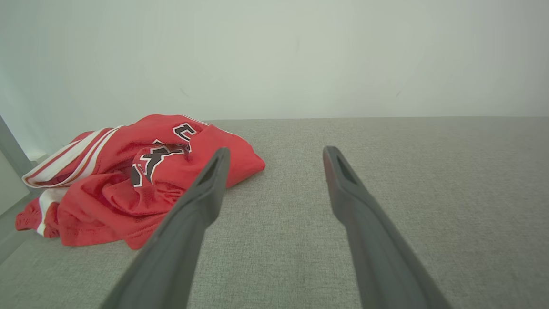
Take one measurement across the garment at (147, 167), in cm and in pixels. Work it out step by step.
Real size: about 23.4 cm
Edges: (41, 235), (213, 125)
Apparent size = sqrt((213 - 41)^2 + (235 - 125)^2) = 204 px
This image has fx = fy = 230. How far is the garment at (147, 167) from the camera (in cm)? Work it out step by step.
Depth = focal length * real size / apparent size = 230 * 23.4 / 204 = 26.4 cm
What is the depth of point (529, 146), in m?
0.340
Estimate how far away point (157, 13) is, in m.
0.568
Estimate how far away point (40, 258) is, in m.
0.232
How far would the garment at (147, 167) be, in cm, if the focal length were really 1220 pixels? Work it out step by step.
Depth = focal length * real size / apparent size = 1220 * 23.4 / 204 = 139.9 cm
